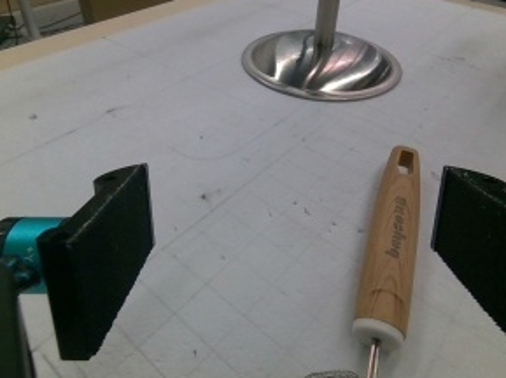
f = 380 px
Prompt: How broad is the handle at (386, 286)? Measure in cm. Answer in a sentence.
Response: The estimated width of the handle at (386, 286) is 2.3 cm.

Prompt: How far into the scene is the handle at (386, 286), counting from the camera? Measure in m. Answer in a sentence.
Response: The range from the camera to the handle at (386, 286) is 0.161 m.

